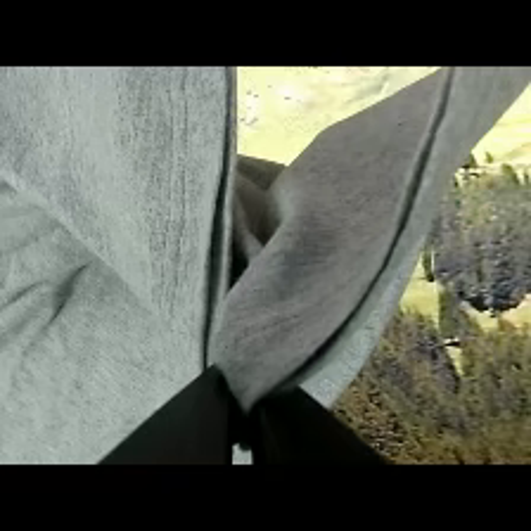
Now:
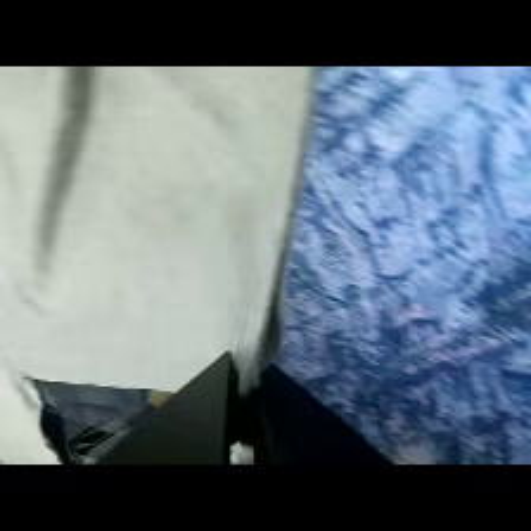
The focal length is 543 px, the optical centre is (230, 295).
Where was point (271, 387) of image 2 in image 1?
on the gripper
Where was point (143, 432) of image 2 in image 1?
on the gripper
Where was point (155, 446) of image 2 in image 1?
on the gripper
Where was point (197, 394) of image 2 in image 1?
on the gripper
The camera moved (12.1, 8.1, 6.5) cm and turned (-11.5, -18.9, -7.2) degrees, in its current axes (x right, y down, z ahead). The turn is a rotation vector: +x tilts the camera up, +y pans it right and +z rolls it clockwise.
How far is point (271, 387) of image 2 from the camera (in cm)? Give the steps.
Match in image 1: it moves with the camera, so can't triangulate
Depth ~ 16.4 cm
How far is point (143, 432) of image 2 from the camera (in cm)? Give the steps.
Match in image 1: it moves with the camera, so can't triangulate
Depth ~ 13.9 cm
